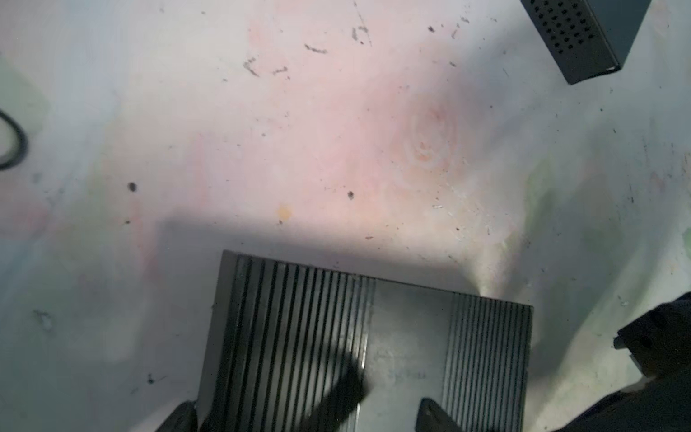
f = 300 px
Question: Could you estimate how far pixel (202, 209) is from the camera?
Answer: It's roughly 10.6cm from the lens.

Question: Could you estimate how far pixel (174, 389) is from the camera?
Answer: It's roughly 9.6cm from the lens.

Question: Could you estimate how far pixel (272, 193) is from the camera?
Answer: It's roughly 12.0cm from the lens.

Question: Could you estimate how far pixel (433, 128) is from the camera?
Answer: It's roughly 16.6cm from the lens.

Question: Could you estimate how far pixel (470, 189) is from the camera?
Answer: It's roughly 17.7cm from the lens.

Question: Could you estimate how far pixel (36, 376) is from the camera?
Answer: It's roughly 7.8cm from the lens.

